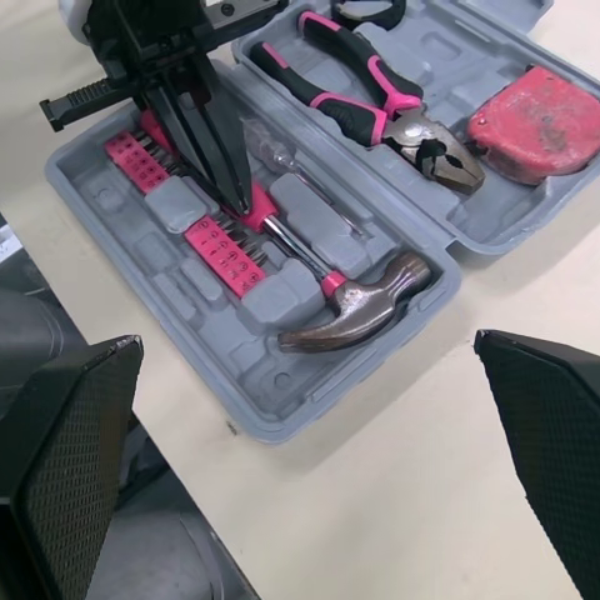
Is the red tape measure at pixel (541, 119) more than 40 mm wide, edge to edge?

yes

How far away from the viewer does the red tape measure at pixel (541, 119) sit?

approx. 241 mm

